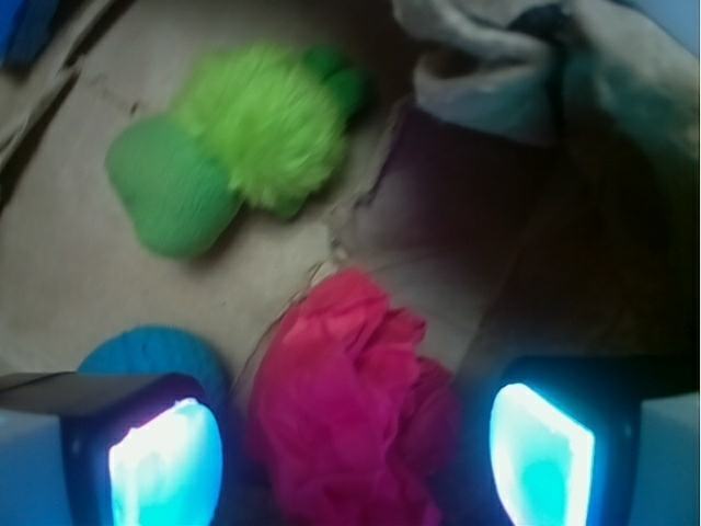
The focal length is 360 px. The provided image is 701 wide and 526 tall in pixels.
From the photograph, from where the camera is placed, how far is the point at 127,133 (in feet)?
0.284

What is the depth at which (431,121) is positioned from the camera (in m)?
0.107

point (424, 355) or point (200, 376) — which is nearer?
point (200, 376)

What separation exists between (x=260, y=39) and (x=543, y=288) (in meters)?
0.120

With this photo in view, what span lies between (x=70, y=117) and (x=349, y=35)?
0.314 feet

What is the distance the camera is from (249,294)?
0.114 meters

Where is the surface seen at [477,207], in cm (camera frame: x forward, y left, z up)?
(11.2, -4.5, 1.9)

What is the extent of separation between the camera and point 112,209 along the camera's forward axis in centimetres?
11.4

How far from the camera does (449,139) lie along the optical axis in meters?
0.109

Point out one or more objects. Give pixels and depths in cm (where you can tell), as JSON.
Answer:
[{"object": "red paper", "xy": [348, 411]}, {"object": "blue ball", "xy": [154, 351], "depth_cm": 9.0}, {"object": "green plush toy", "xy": [236, 148], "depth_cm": 8.4}]

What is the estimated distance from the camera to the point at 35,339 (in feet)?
0.375

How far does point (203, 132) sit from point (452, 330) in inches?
3.59

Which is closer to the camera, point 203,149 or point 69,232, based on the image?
point 203,149

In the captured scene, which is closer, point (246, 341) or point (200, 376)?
point (200, 376)

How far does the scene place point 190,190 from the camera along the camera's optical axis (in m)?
0.085

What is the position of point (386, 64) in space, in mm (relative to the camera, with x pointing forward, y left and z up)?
(112, -17, 65)

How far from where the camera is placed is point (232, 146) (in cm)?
8.4
